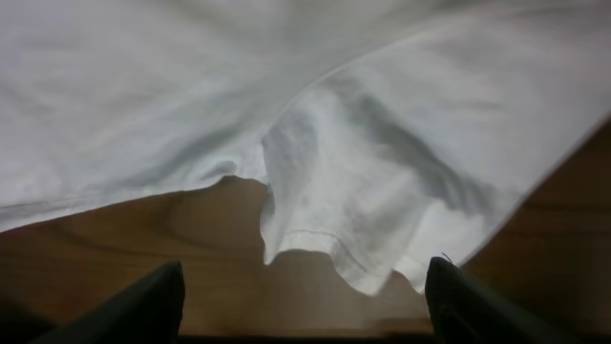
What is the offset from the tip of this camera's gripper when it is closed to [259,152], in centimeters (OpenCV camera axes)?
(-2.5, -4.5, 8.2)

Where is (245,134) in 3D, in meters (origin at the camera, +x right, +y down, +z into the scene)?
(-0.033, -0.021, 0.178)

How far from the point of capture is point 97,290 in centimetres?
29.9

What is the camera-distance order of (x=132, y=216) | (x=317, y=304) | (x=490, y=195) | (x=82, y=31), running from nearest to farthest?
(x=82, y=31), (x=490, y=195), (x=132, y=216), (x=317, y=304)

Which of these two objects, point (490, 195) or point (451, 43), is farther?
point (490, 195)

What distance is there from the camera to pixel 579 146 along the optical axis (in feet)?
0.536

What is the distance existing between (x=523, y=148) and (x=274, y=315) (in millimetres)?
240

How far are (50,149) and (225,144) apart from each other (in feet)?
0.411

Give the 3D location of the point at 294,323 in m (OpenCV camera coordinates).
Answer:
(-0.008, 0.144, 0.291)

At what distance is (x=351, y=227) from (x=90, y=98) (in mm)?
177

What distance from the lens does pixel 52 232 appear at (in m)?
0.256

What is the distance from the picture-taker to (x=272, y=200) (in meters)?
0.180

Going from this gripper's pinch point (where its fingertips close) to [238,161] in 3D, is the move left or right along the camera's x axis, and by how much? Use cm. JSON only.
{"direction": "left", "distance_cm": 3.8}

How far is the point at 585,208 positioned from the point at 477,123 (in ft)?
0.306

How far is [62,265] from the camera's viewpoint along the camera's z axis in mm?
282

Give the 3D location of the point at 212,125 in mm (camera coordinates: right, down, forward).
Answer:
(-53, -26, 181)

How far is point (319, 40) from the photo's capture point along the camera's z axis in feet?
0.488

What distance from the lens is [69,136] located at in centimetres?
19.7

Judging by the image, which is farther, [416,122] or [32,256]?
[32,256]

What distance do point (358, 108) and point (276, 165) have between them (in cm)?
5.4

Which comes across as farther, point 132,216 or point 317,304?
point 317,304

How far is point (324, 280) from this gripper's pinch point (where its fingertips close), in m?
0.166

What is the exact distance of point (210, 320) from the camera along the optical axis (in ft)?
1.005

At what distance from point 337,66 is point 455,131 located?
73 mm

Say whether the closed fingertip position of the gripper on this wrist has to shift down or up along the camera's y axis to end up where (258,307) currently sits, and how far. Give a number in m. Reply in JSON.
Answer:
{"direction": "down", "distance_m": 0.090}

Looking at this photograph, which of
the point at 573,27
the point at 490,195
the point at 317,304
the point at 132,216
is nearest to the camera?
the point at 573,27

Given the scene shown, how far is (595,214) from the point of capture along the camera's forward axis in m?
0.185
